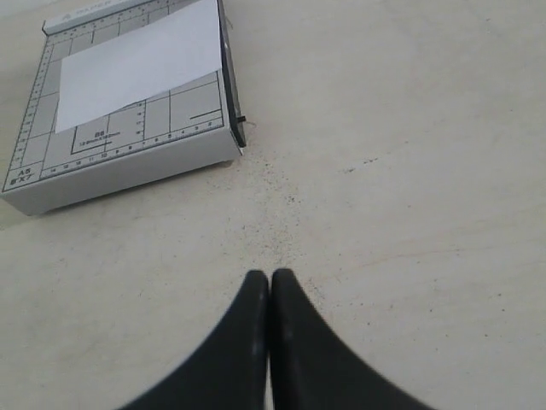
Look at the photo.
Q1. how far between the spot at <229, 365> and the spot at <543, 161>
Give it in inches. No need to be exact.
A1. 10 inches

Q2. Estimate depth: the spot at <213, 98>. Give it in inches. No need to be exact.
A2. 12 inches

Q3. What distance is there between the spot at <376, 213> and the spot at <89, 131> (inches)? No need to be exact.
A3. 9 inches

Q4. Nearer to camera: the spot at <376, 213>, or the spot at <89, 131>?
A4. The spot at <376, 213>

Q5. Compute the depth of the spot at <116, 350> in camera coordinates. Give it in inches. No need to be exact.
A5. 10 inches

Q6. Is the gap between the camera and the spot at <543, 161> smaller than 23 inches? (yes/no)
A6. Yes

